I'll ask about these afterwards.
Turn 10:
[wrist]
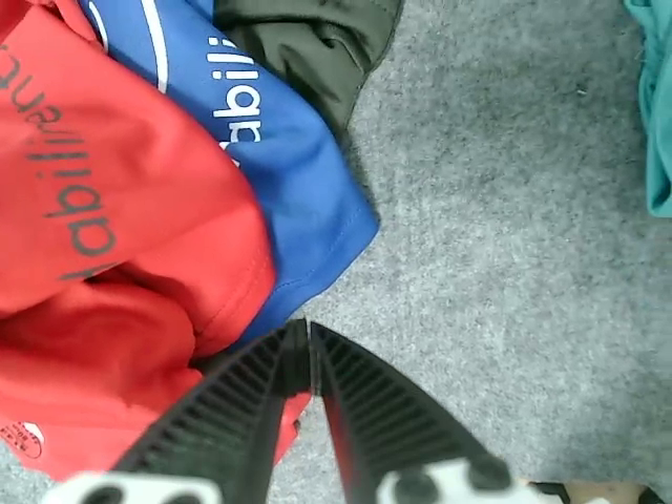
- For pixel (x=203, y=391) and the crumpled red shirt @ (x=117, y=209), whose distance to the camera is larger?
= crumpled red shirt @ (x=117, y=209)
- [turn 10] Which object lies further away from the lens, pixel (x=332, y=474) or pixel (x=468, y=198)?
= pixel (x=332, y=474)
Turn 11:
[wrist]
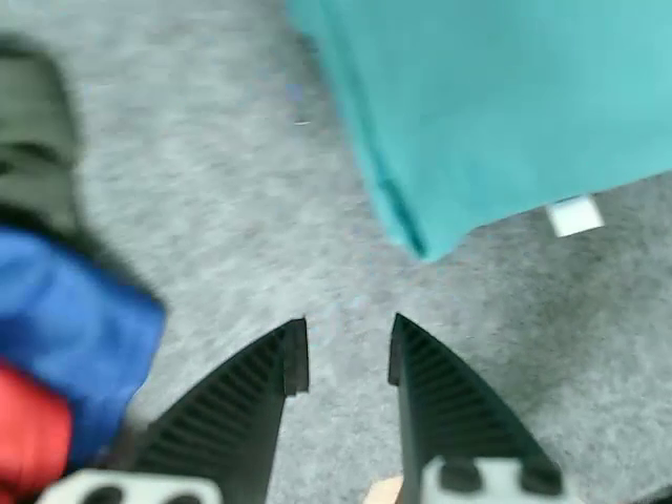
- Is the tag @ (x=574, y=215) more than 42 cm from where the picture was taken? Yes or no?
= No
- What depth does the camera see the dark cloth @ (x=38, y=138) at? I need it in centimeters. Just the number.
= 16.9
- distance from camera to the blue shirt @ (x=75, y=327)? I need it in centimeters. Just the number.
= 19.0
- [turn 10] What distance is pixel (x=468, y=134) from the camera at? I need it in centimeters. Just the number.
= 21.3
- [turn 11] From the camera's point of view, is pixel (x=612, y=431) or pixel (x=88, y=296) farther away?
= pixel (x=612, y=431)
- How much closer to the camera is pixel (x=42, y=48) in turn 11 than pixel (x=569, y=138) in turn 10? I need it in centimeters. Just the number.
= 3.8
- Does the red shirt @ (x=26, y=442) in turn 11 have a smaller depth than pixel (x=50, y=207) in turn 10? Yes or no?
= No
